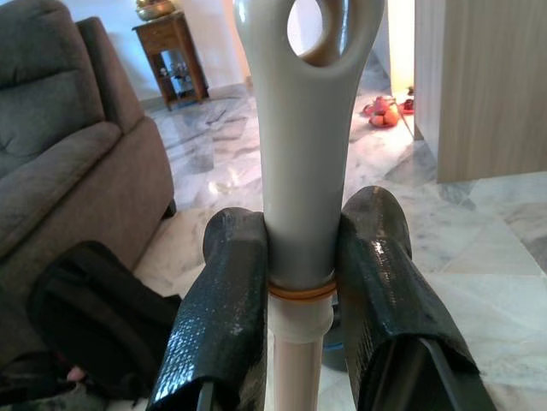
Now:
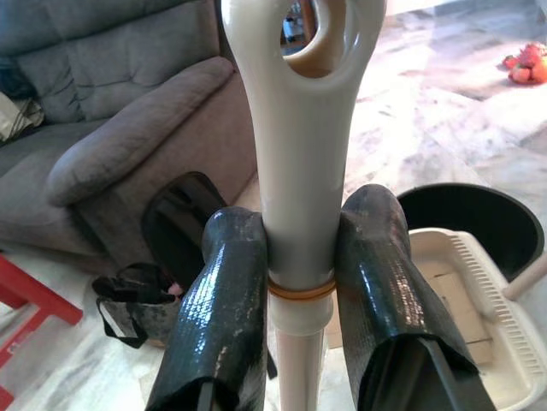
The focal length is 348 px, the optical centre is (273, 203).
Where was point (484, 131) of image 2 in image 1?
[357, 168]
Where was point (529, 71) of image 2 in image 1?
[382, 117]
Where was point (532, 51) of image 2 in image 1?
[381, 102]
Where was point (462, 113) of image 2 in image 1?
hidden
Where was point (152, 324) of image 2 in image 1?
out of view
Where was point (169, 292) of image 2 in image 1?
[68, 378]
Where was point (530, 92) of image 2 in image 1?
[386, 134]
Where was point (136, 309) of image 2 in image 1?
[26, 409]
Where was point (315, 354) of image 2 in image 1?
on the gripper
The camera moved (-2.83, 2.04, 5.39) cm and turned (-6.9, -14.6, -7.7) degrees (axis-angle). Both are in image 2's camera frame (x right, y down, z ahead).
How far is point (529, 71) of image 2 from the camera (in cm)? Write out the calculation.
In image 1: (382, 117)
Lens distortion: small
Without the rotation = (382, 117) rotated by (6.9, 14.6, 7.7) degrees = (513, 81)
Parallax in x = 513 − 529 = -16 px
Pixels from centre = 513 − 273 = 240 px
Depth = (focal length × move right − pixels from centre × move ahead) / parallax = (348 × (-2.83) − 240 × 5.39) / (-16) = (-984.84 − 1293.6) / (-16) = -2278.44 / (-16) = 142.4 cm
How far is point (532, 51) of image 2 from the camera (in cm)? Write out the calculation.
In image 1: (381, 102)
Lens distortion: small
Without the rotation = (381, 102) rotated by (6.9, 14.6, 7.7) degrees = (516, 63)
Parallax in x = 516 − 532 = -16 px
Pixels from centre = 516 − 273 = 243 px
Depth = (focal length × move right − pixels from centre × move ahead) / parallax = (348 × (-2.83) − 243 × 5.39) / (-16) = (-984.84 − 1309.77) / (-16) = -2294.61 / (-16) = 143.4 cm
